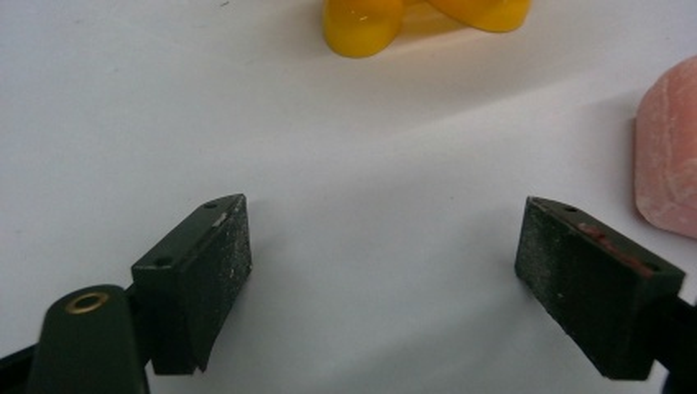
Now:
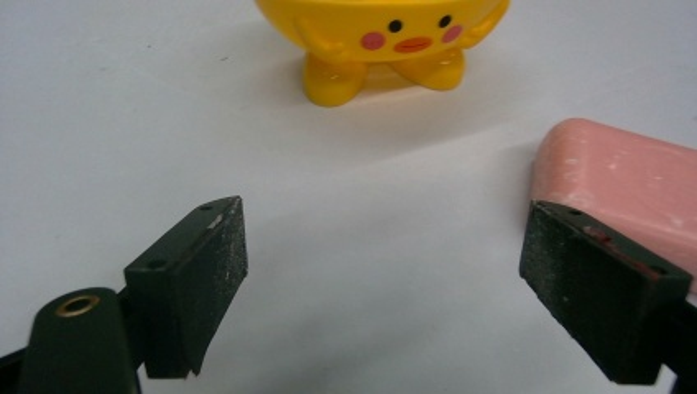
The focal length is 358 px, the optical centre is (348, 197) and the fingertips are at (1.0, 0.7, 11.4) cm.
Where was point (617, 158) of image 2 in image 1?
out of view
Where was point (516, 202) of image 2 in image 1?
[614, 173]
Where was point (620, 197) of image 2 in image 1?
out of view
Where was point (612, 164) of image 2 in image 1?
out of view
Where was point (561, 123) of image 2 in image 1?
[684, 64]
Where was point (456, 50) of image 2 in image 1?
out of view
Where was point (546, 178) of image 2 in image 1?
[670, 139]
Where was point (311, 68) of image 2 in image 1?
[333, 9]
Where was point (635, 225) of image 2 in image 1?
out of view
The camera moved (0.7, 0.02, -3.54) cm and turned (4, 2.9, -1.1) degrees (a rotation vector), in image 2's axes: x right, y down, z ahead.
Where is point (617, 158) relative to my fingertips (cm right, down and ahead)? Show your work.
Same point in image 1: out of view, so can't triangulate
Estimated depth ≈ 13.3 cm
Right of the camera = (x - centre x) · depth / focal length = (617 - 348) · 13.3 / 358 = 10.0 cm
Down from the camera = (y - centre y) · depth / focal length = (158 - 197) · 13.3 / 358 = -1.4 cm
From the fingertips = (right, down, depth) - fingertips = (10.0, -1.4, 13.3) - (1.0, 0.7, 11.4) = (9.0, -2.1, 1.9) cm
If I closed now, would that point be between the fingertips? no
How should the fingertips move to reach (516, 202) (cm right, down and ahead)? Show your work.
Same point in image 1: (614, 173)
Lens distortion: small
Without the rotation = (614, 173) rotated by (-4, -2.9, 1.1) degrees = (587, 203)
Disparity in x = 587 - 516 = 71 px
Pixels from centre = 587 - 348 = 239 px
Depth = (focal length · move right - pixels from centre · move ahead) / disparity = (358 · 0.7 - 239 · (-3.54)) / 71 = (250.6 - (-846.06)) / 71 = 1096.66 / 71 = 15.4 cm
Right of the camera = (x - centre x) · depth / focal length = (516 - 348) · 15.4 / 358 = 7.2 cm
Down from the camera = (y - centre y) · depth / focal length = (202 - 197) · 15.4 / 358 = 0.2 cm
From the fingertips = (right, down, depth) - fingertips = (7.2, 0.2, 15.4) - (1.0, 0.7, 11.4) = (6.2, -0.5, 4.0) cm
If I closed now, would that point be between the fingertips? no
